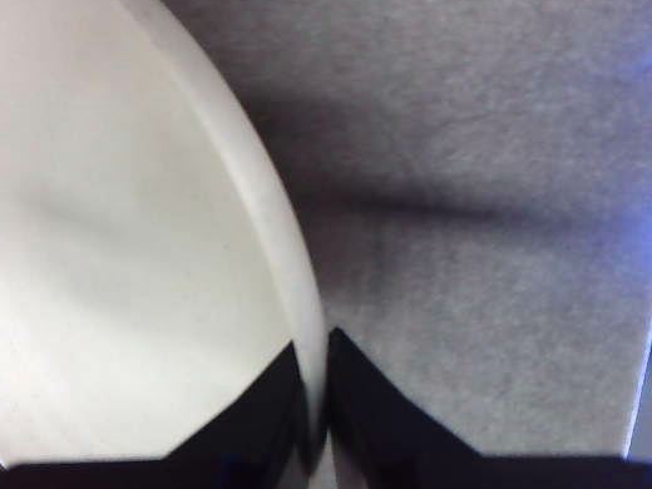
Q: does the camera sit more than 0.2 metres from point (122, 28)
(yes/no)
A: No.
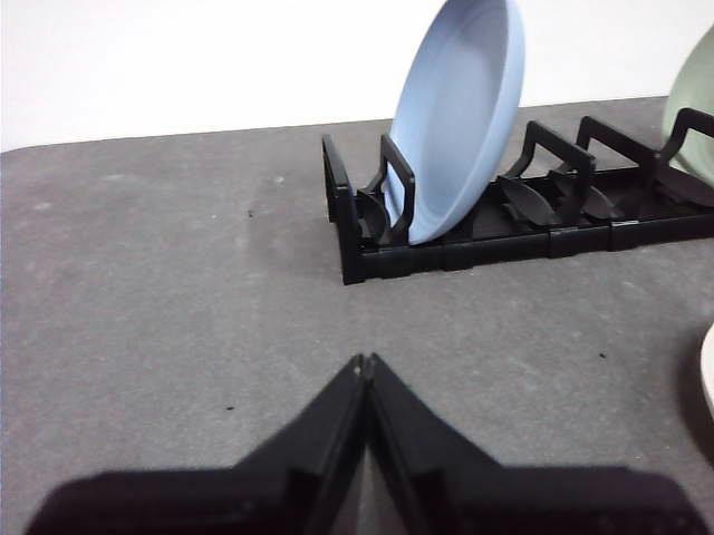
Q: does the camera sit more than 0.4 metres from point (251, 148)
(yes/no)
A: Yes.
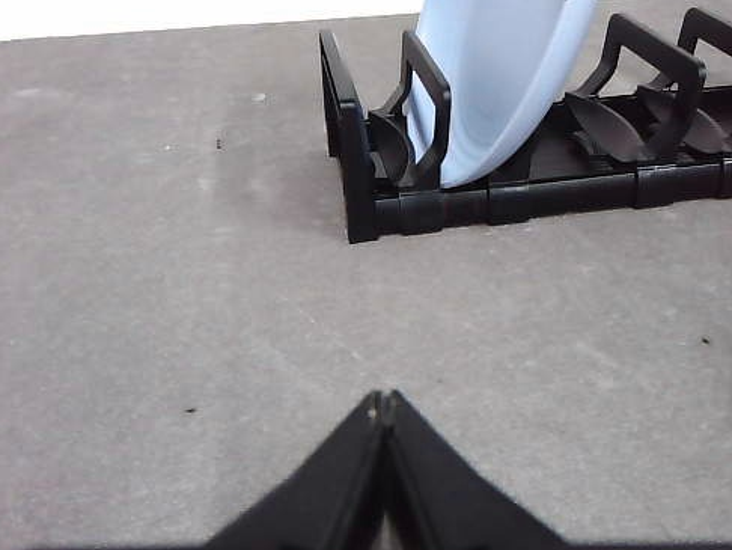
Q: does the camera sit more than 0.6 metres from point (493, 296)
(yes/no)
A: No.
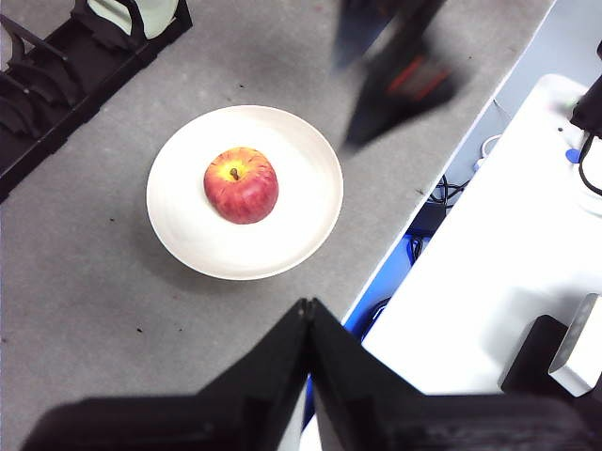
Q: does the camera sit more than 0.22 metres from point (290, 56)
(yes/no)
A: Yes.
